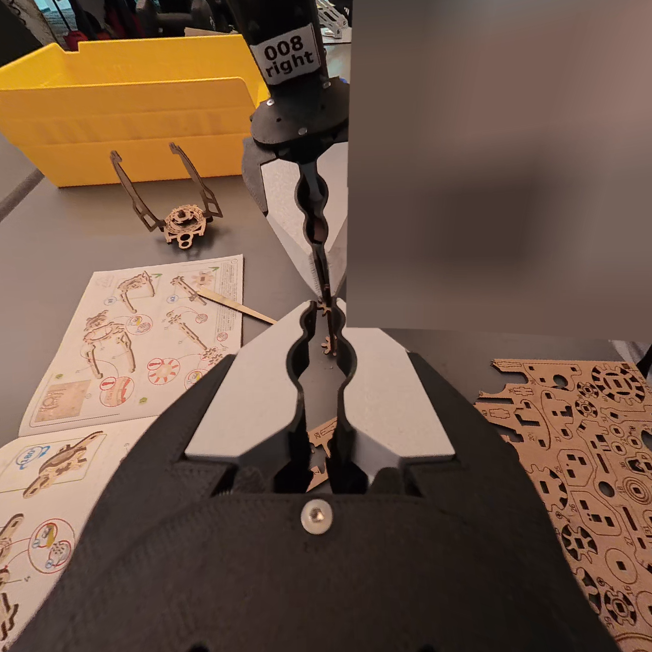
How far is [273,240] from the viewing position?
0.29m

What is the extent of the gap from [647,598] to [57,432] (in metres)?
0.33

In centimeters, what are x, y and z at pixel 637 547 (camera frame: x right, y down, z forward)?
(15.9, 11.3, 14.0)

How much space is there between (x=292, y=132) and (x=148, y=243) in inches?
8.00

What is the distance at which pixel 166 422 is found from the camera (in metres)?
0.07

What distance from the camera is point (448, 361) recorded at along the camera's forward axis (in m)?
0.21

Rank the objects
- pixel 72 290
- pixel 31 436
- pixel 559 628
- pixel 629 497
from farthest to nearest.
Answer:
pixel 72 290
pixel 31 436
pixel 629 497
pixel 559 628

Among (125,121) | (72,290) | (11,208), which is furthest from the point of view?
(11,208)

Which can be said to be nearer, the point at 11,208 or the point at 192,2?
the point at 11,208

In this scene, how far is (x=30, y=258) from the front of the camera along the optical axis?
278 millimetres

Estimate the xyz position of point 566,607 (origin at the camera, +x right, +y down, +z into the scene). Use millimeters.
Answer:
(38, 44, 43)

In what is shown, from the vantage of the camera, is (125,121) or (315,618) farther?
(125,121)

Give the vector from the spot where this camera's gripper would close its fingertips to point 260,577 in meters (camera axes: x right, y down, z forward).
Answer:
(-0.010, 0.054, -0.110)

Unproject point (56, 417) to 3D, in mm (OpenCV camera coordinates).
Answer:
(-180, 61, 183)

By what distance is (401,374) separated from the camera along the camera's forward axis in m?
0.09

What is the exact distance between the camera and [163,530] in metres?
0.05

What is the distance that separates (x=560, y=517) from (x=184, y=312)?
0.29 m

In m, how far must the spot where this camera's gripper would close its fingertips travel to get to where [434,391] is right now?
0.09

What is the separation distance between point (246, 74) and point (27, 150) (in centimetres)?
31.2

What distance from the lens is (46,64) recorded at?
36.7cm

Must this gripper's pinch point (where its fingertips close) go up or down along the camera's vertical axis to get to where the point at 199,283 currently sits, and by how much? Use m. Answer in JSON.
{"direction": "up", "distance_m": 0.025}

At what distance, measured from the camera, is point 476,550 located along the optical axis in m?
0.05

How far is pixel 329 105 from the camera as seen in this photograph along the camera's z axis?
0.592 feet

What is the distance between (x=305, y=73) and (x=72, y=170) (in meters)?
0.34

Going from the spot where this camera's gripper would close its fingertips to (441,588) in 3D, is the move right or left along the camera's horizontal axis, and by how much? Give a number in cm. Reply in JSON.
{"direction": "right", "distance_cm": 1.8}

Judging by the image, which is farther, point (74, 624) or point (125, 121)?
point (125, 121)

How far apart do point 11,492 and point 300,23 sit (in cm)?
30.2
